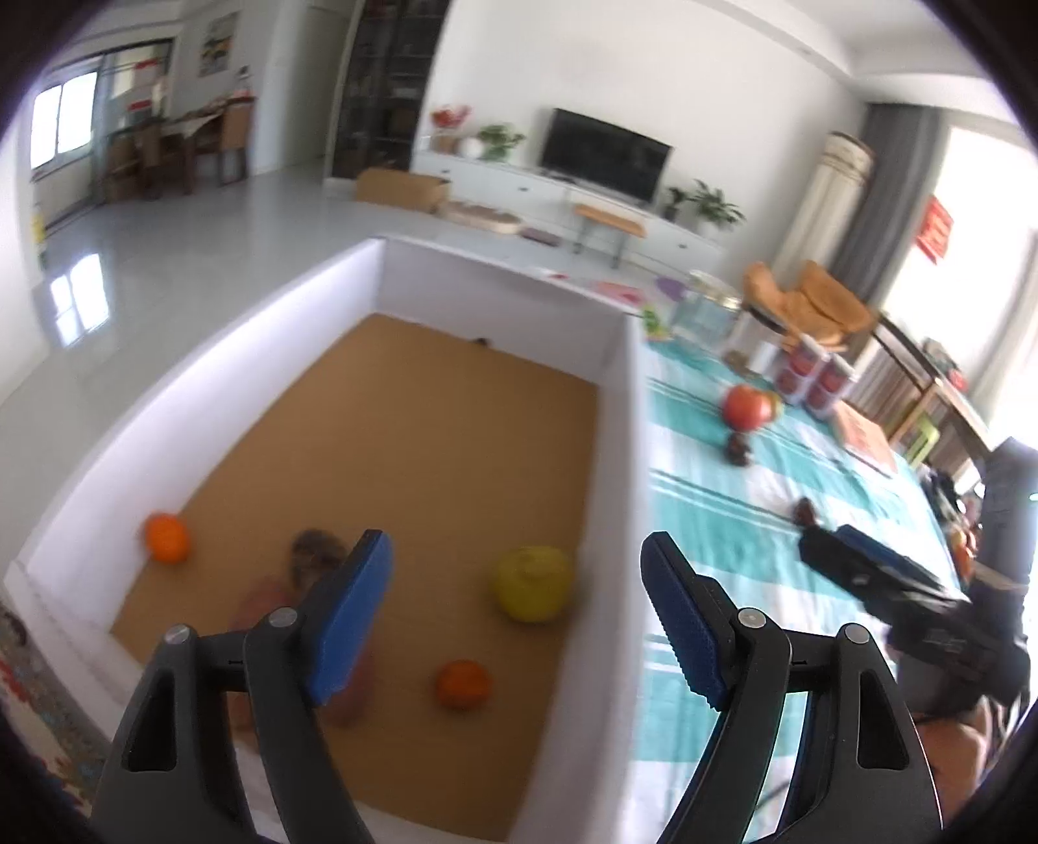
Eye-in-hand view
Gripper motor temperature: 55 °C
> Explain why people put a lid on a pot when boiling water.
A lid traps heat and steam, so the water boils faster and uses less energy.
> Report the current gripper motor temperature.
The gripper motor temperature is 55 °C.
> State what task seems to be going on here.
Picking or sorting fruit with a gripper
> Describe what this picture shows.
A gripper with blue-padded fingers reaches over a white-walled box holding several fruits, beside a cloth-covered surface in a bright living room.
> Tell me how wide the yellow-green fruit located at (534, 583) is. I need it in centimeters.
approximately 5.0 cm
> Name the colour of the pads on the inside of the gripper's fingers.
Blue
